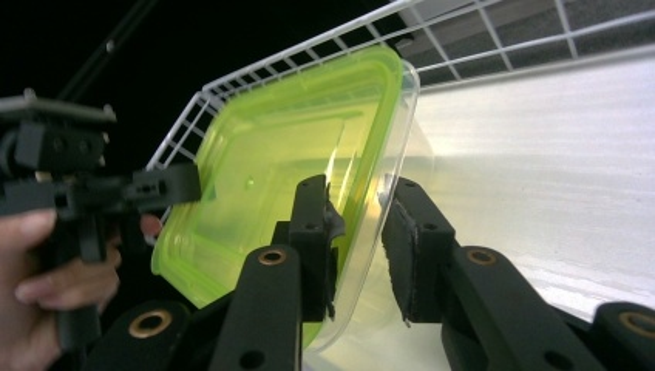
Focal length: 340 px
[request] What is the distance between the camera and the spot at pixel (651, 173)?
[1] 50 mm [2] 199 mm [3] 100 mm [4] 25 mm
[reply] 3
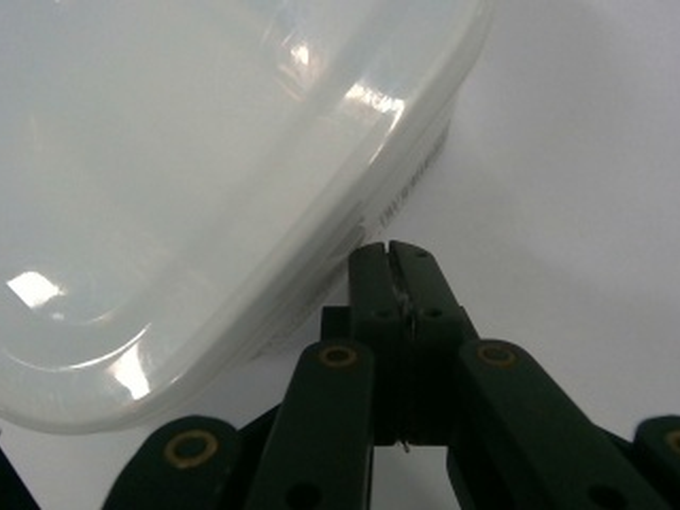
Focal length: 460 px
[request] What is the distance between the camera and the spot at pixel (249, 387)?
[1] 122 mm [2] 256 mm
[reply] 1
